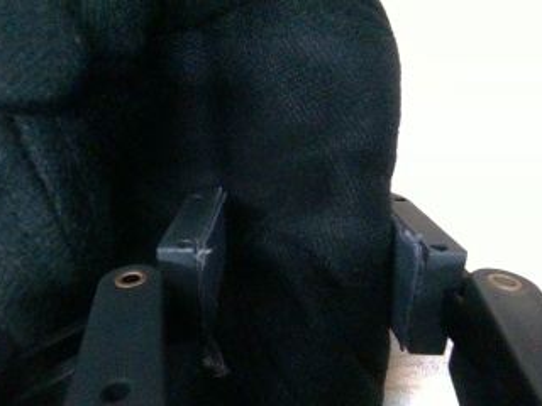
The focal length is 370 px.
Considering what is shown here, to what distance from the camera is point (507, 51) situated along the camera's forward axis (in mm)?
142

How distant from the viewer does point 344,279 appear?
84mm

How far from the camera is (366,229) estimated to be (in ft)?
0.273

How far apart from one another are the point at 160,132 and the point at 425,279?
0.244 feet

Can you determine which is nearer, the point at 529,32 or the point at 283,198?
the point at 283,198

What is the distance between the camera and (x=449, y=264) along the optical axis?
0.073 m

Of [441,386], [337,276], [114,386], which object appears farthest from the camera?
[441,386]

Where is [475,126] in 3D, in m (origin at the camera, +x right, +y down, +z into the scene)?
(0.075, -0.028, 0.137)

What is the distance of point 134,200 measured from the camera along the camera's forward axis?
10.4cm

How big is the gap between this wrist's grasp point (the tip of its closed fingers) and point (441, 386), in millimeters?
77

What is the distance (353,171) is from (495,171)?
81 millimetres

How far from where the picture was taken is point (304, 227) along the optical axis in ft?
0.281

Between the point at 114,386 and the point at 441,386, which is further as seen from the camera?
the point at 441,386

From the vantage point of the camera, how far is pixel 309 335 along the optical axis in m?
0.085

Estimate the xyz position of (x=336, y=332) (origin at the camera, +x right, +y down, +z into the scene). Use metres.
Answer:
(0.015, 0.030, 0.085)

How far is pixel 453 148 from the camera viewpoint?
0.136 meters

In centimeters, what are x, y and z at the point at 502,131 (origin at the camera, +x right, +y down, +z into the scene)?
(8.4, -2.6, 13.7)

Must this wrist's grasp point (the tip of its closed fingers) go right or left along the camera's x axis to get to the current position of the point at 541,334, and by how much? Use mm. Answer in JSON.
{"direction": "right", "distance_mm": 38}

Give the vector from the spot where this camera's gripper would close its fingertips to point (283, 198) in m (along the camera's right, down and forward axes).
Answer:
(-0.001, -0.007, -0.023)

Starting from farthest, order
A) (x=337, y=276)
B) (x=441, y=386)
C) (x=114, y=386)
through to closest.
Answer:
(x=441, y=386), (x=337, y=276), (x=114, y=386)

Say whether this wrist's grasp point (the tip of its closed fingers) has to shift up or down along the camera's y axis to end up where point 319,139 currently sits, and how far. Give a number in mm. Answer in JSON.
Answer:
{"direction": "up", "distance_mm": 21}

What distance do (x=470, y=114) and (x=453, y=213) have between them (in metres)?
0.038

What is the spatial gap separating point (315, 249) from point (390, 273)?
1.9cm

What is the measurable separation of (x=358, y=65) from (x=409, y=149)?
0.210 ft

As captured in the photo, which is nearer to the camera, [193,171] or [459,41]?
[193,171]

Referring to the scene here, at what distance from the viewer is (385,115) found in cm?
8.3
